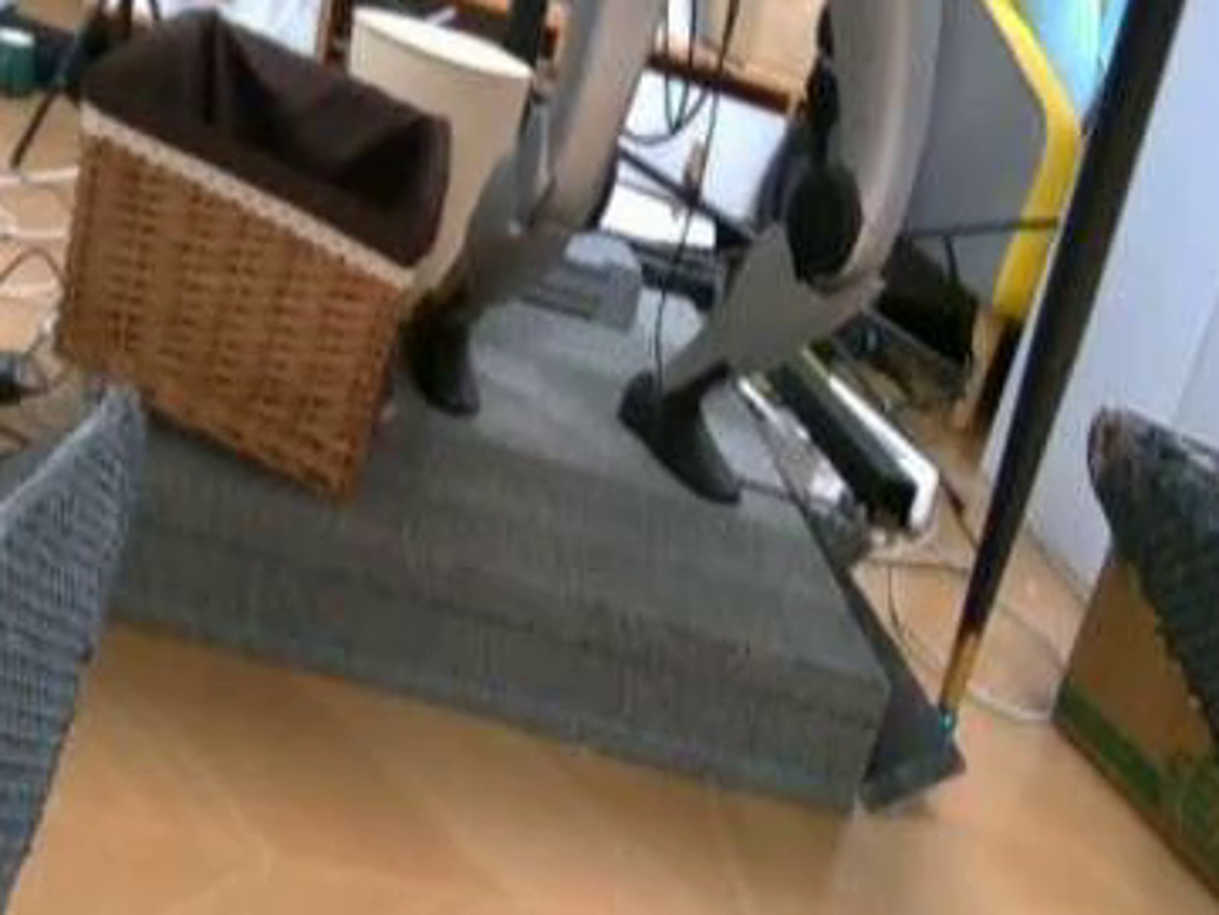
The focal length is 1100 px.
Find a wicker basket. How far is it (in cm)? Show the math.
Location: (248, 319)
Edge pixels: (73, 235), (382, 386)
Apparent size = sqrt((382 - 73)^2 + (386 - 235)^2) = 344 px
Real size: about 29.3 cm
Distance = focal length * real size / apparent size = 1100 * 29.3 / 344 = 93.7 cm
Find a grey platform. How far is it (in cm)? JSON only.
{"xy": [518, 572], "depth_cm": 101.7}
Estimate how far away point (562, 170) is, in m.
1.069
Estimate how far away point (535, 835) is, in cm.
92.3
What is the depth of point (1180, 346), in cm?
162.4
